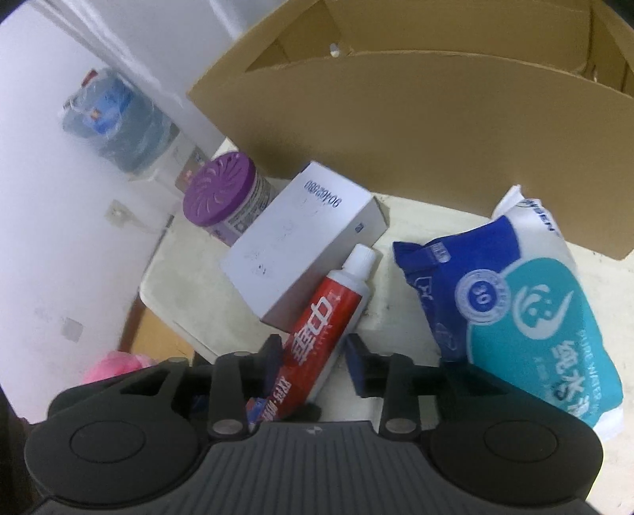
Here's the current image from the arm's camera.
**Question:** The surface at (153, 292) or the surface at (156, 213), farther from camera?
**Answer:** surface at (156, 213)

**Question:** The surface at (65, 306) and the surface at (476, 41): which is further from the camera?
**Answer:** surface at (65, 306)

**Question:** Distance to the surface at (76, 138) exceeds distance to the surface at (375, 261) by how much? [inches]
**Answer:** 21.6

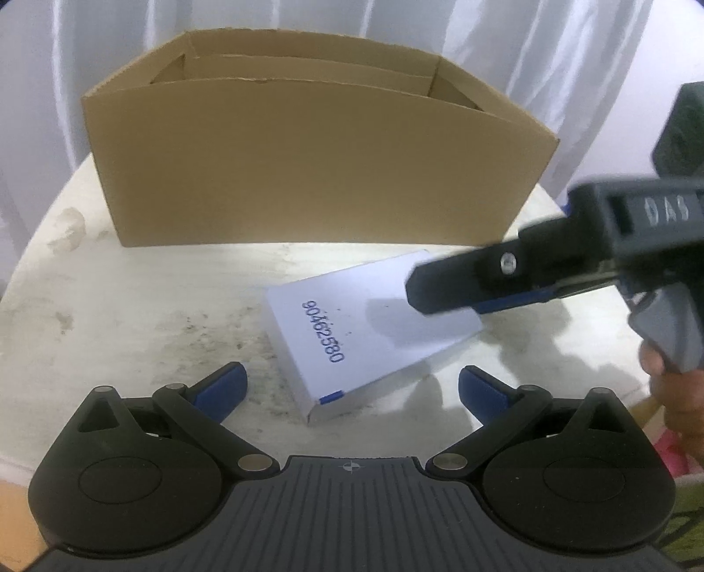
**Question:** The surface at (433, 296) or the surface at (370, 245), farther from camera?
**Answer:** surface at (370, 245)

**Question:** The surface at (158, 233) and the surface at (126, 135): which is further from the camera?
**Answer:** surface at (158, 233)

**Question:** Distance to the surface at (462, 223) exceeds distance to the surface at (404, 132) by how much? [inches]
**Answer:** 2.9

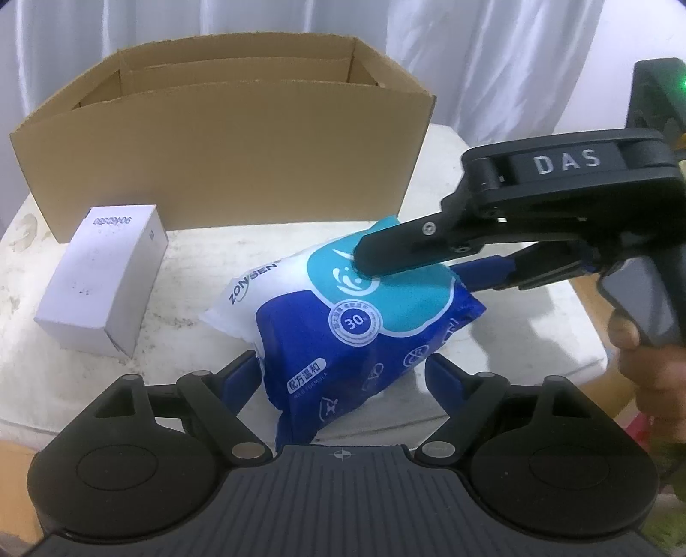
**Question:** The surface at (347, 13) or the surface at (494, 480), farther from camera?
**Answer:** surface at (347, 13)

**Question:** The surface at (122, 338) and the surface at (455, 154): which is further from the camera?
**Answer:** surface at (455, 154)

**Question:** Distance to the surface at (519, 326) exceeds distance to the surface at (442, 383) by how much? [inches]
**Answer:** 6.0

